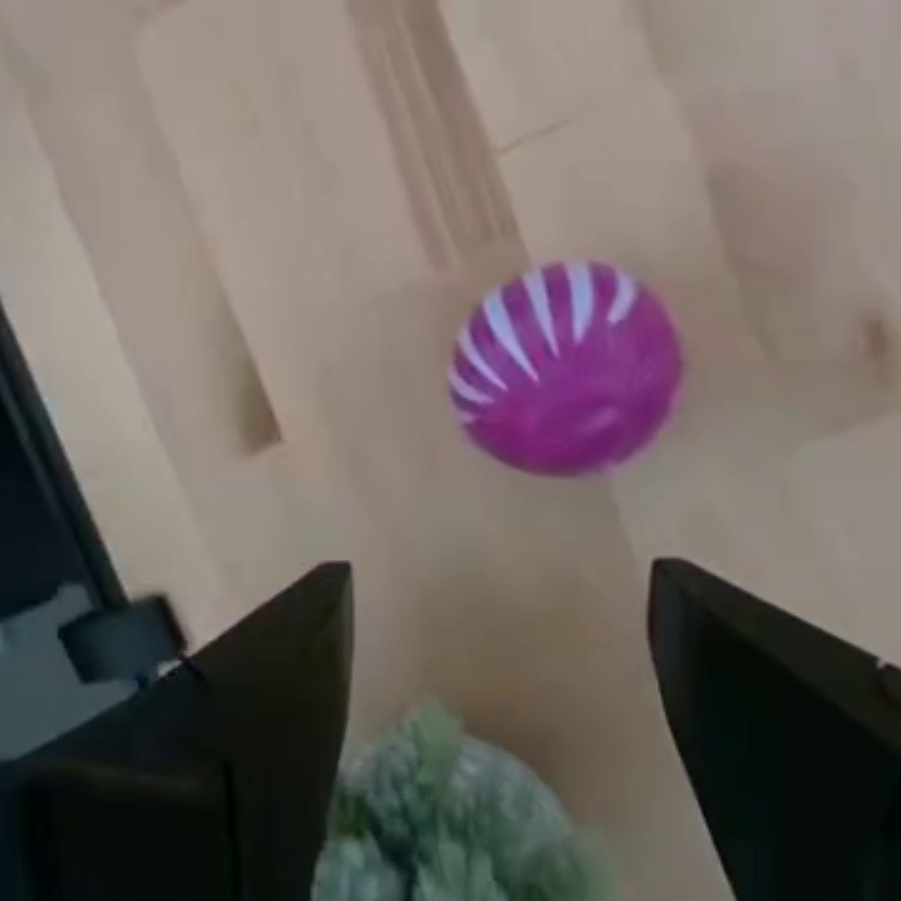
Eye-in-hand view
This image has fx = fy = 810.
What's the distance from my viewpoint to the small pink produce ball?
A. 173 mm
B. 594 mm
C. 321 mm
A
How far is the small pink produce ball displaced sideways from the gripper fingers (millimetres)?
20 mm to the right
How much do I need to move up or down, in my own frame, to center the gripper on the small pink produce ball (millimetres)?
11 mm up
